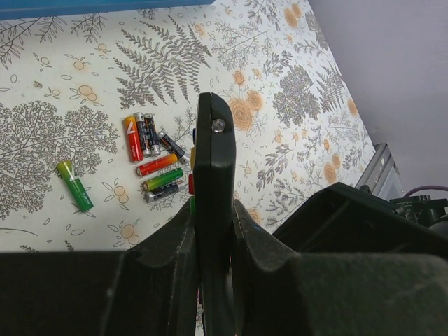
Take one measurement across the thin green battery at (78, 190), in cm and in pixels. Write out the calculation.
True size: about 4.2 cm
Edge pixels: (62, 162), (88, 208)
Apparent size = sqrt((88 - 62)^2 + (208 - 162)^2) = 53 px
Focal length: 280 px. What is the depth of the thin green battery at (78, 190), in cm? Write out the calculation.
Distance = focal length * true size / apparent size = 280 * 4.2 / 53 = 22.2 cm
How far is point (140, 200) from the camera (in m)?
0.256
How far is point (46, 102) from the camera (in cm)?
22.3
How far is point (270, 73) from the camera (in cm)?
43.5
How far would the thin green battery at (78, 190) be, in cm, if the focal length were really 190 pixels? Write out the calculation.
Distance = focal length * true size / apparent size = 190 * 4.2 / 53 = 15.1 cm
